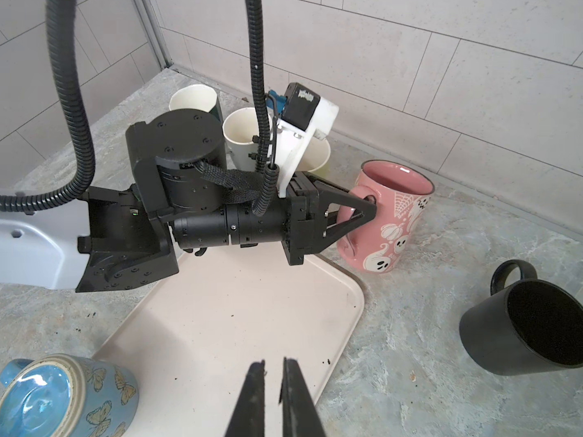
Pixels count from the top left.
Q1. Splitting the photo down the middle, which half would be wrong to throw away if the teal mug at (x=69, y=399) is needed, right or left?
A1. left

Q2. If the teal mug at (x=69, y=399) were pushed directly away from the pink mug at (x=370, y=247), would it move to the right or left in the image?
A2. left

Q3. If you pan a magnifier upward starting at the photo's bottom edge, which of the teal mug at (x=69, y=399) or the pink mug at (x=370, y=247) does it pass over first?
A3. the teal mug

Q4. Picture a shutter sliding down over the image from the top. Which gets covered first: the pink mug at (x=370, y=247) or the black mug at (x=515, y=341)?
A4. the pink mug

Q5. Tap the black mug at (x=515, y=341) on its side nearest the pink mug at (x=370, y=247). Does it scoot left or right as the camera sees it?
A5. right

